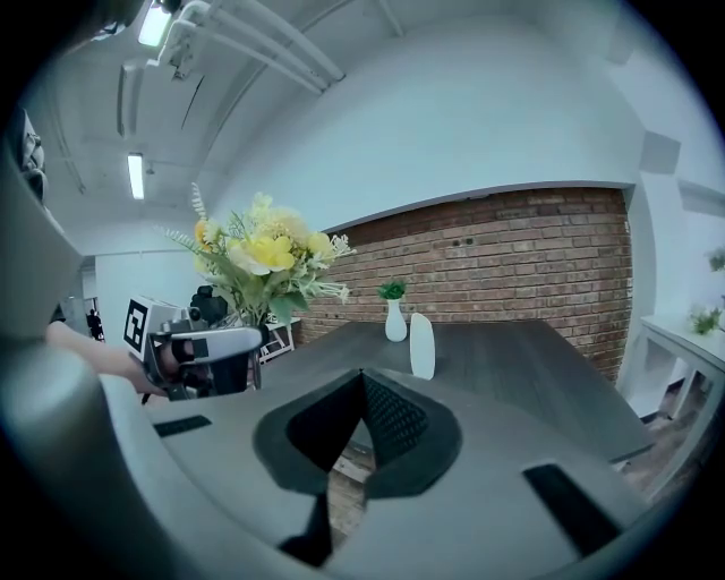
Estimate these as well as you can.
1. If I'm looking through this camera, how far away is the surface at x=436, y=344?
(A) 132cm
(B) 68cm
B
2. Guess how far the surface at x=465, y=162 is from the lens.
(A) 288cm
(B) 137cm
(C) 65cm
C
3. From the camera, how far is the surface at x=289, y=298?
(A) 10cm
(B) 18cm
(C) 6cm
B
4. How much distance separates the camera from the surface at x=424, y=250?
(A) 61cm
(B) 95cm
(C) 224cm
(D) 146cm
B
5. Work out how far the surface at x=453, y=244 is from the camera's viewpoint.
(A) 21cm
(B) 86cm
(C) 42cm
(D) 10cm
B
